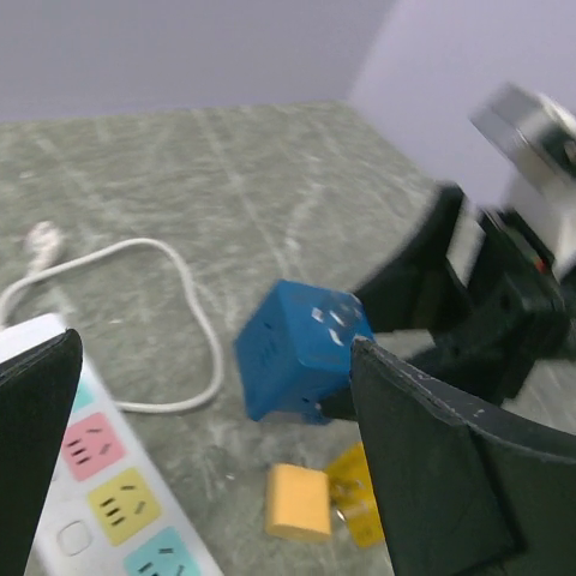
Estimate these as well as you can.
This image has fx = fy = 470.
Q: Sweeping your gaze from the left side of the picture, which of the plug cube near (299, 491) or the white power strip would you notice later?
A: the plug cube
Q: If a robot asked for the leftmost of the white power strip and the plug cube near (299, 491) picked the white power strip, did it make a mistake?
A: no
